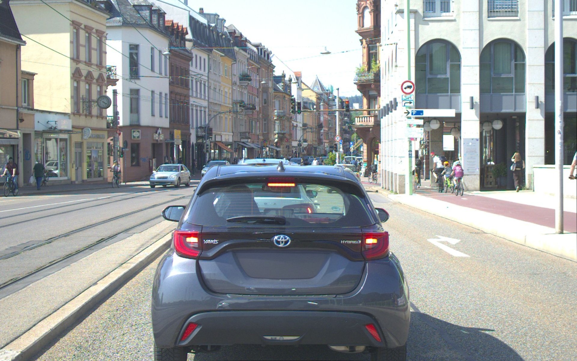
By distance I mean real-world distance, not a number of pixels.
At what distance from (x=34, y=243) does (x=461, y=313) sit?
33.2ft

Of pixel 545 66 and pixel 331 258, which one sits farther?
pixel 545 66

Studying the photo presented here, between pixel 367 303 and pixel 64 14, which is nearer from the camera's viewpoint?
pixel 367 303

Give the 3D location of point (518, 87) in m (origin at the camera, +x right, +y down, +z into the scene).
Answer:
(10.30, -3.93, 45.76)

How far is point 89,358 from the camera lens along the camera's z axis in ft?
26.1

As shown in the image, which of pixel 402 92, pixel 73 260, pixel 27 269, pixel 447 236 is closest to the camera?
pixel 27 269

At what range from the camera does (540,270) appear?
1481cm

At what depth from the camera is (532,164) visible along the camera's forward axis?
4281 centimetres

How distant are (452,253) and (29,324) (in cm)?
1001

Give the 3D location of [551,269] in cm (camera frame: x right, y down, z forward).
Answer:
(388, 134, 1509)

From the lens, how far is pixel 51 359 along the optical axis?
780 centimetres

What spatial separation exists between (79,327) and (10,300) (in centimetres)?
161

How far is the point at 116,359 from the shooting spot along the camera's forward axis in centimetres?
787

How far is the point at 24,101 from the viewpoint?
2289 inches

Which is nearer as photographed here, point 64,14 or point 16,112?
point 16,112

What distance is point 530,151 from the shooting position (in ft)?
166

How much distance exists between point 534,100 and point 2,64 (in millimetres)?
27842

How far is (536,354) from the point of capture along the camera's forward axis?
8331mm

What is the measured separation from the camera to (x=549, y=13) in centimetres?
4521

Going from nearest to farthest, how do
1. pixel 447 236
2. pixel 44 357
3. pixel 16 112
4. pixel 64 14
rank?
pixel 44 357 → pixel 447 236 → pixel 16 112 → pixel 64 14

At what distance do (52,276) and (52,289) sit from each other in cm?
157

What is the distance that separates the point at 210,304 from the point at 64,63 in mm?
62960

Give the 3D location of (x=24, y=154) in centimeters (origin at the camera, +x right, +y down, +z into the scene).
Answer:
(-1485, -126, 5832)
